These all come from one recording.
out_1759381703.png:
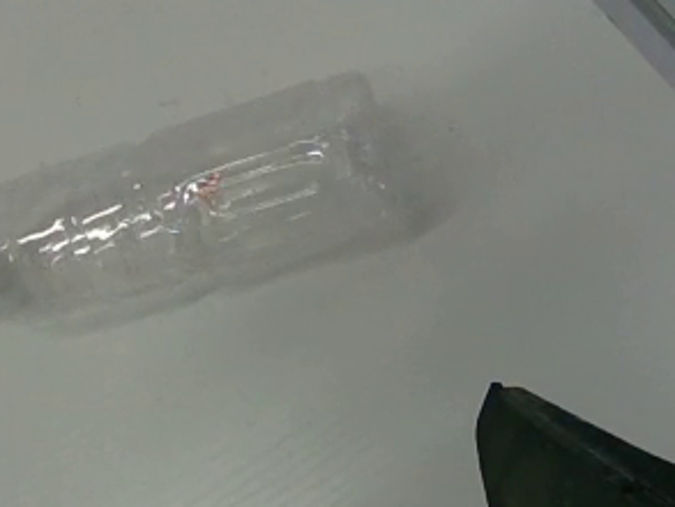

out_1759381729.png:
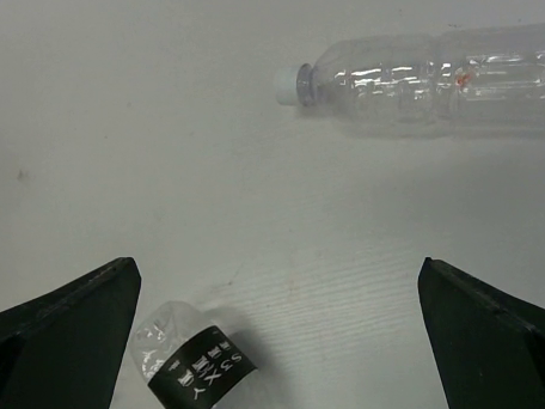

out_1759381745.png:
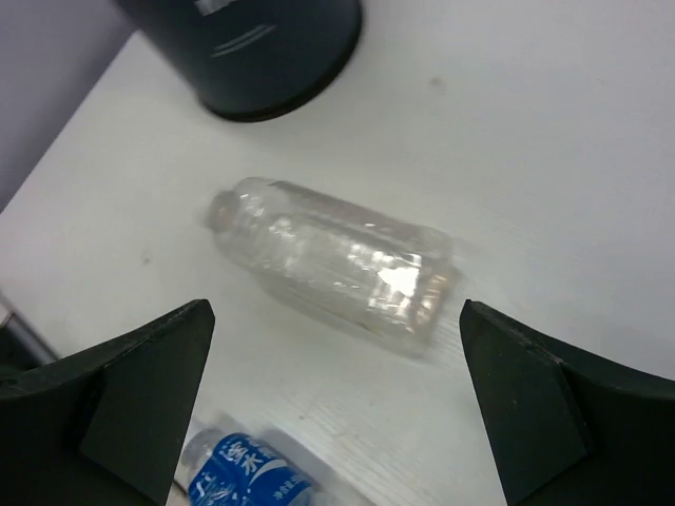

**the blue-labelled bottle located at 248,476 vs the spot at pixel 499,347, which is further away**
The blue-labelled bottle located at 248,476, it's more distant.

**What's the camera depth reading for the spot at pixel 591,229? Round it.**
Maybe 12 inches.

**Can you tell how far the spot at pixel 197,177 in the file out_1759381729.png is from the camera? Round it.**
16 inches or so.

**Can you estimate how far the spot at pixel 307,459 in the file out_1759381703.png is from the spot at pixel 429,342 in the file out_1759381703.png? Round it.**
Somewhere around 3 inches.

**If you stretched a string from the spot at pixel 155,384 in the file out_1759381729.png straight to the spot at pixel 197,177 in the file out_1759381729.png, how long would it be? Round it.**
I get 7 inches.

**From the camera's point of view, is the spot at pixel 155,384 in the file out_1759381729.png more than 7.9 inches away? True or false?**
true

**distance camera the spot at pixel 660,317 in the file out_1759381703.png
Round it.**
Around 14 inches.

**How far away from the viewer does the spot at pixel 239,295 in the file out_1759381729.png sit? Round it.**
It's roughly 14 inches from the lens.

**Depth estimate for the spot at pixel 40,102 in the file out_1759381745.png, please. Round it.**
It's about 23 inches away.

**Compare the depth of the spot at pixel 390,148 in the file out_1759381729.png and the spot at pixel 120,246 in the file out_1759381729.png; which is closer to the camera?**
the spot at pixel 390,148 in the file out_1759381729.png

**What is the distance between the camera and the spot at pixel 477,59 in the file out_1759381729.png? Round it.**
Close to 13 inches.

